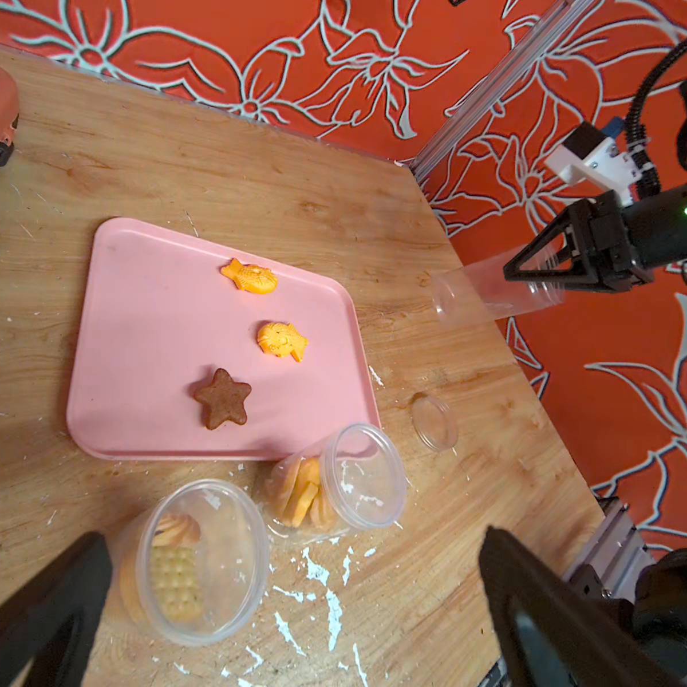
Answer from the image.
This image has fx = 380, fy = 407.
Tell me the actual length of the tray at pixel [172, 323]. In cm, please. Digits only. 31.2
Do you know how wide the tray at pixel [172, 323] is (cm)? Digits only. 22.3
Estimate the camera's range to the tray at pixel [172, 323]. In cm, please. Digits only. 36.7
